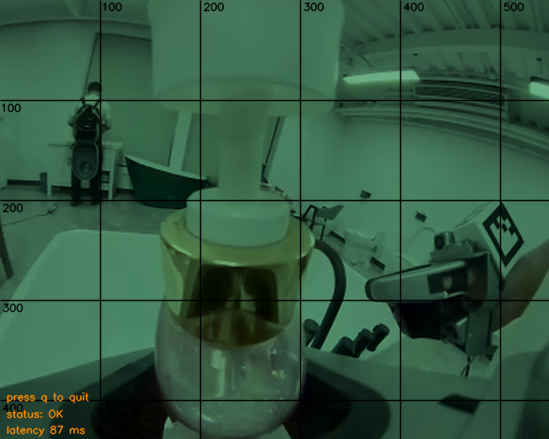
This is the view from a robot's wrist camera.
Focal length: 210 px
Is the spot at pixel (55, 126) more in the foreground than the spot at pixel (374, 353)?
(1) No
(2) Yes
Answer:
1
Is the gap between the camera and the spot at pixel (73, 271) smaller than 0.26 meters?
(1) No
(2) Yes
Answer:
1
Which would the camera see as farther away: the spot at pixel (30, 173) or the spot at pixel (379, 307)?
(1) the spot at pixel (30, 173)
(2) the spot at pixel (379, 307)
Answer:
1
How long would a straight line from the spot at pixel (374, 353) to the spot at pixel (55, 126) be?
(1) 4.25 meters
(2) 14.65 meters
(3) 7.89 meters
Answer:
1
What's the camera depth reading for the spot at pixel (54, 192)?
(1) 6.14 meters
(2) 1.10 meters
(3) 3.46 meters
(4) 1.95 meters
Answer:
4
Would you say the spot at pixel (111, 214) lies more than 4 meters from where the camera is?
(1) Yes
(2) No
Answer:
2
